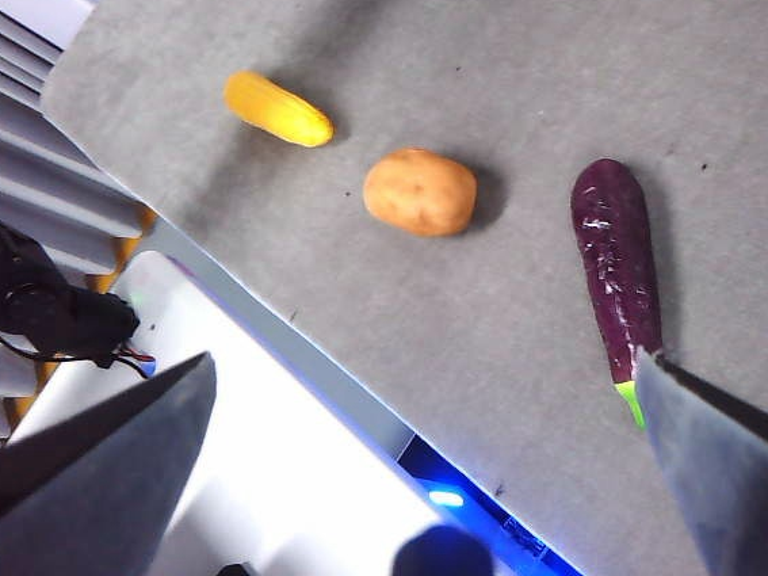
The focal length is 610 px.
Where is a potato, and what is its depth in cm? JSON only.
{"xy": [419, 190], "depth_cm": 42.7}
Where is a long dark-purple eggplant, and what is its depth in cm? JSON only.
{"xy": [608, 206], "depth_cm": 38.0}
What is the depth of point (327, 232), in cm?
51.8
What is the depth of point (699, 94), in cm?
41.7
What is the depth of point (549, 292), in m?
0.421
